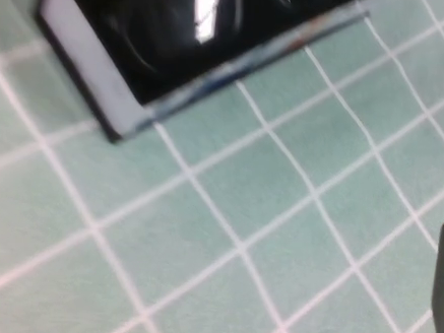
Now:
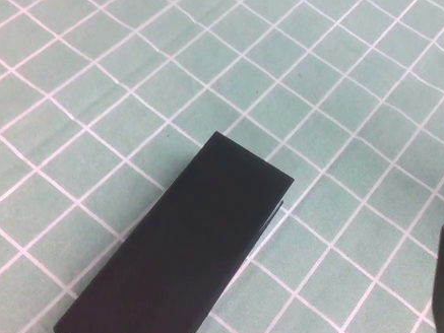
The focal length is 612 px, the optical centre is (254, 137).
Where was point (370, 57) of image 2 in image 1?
out of view
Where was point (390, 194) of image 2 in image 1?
out of view
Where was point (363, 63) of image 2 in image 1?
out of view
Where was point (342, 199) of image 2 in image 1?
[416, 11]
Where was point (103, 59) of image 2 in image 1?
out of view
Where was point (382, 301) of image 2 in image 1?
[429, 138]
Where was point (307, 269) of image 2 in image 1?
[355, 67]
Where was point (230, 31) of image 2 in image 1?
out of view
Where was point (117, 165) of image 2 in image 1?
out of view
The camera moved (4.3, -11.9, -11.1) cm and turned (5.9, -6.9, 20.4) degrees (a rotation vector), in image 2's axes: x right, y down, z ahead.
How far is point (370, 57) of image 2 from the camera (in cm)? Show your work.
Same point in image 1: out of view, so can't triangulate
Depth by eye ≈ 54.1 cm
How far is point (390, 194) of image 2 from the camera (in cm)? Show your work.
Same point in image 1: out of view, so can't triangulate
Depth by eye ≈ 47.2 cm
